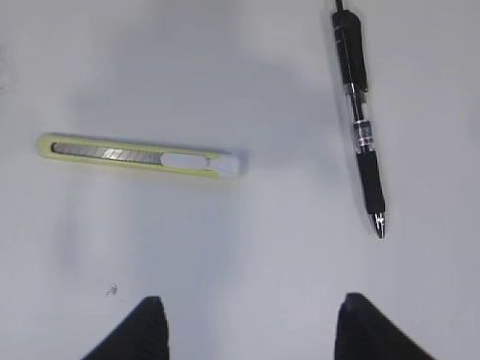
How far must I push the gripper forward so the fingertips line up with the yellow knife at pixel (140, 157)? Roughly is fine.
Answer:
18 centimeters
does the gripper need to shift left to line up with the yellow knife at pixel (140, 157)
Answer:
Yep
